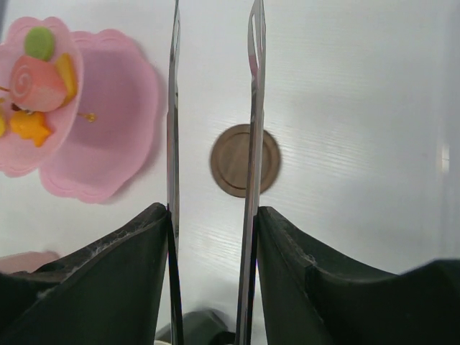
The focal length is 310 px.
**To bring the pink pastry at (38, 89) to the middle of the view, should the image content be dragged right or left?**
right

**To keep the pink pastry in view, which half of the photo should you cover, the right or left?**
right

